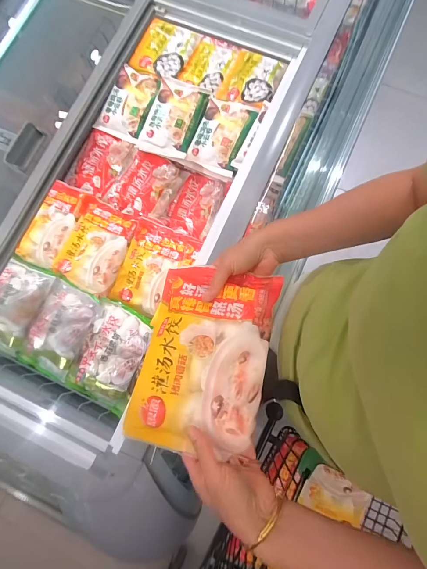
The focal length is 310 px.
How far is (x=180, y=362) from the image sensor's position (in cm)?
41.1

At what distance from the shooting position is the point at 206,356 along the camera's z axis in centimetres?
40.4

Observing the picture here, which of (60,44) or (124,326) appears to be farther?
(60,44)

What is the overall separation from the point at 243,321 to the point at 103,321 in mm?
493

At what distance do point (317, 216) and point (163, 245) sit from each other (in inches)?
19.18

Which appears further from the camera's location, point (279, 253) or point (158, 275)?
point (158, 275)

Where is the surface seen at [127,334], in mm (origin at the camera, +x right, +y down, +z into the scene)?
(-206, 121, 758)

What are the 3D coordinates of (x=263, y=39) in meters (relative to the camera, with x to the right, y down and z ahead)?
(0.095, -0.462, 0.560)

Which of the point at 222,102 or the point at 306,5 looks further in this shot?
the point at 306,5

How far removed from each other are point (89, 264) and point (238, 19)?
0.63 meters

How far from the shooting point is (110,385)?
2.438 feet

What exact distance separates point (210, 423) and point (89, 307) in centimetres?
54.8

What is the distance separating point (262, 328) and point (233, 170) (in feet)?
2.00

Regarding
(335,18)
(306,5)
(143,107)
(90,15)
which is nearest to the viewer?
(335,18)

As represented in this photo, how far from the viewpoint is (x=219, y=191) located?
0.90 meters

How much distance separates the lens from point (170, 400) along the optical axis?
1.307ft

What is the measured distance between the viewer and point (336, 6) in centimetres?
57.2

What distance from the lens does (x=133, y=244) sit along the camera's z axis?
0.81m

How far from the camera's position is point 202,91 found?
3.047ft

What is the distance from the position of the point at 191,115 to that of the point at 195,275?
2.148ft

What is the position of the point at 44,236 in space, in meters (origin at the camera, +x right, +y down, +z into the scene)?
(-0.453, -0.130, 0.839)

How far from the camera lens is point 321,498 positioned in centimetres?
73.1

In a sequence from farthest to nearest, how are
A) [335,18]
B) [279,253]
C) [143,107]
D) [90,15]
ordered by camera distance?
[143,107], [90,15], [335,18], [279,253]
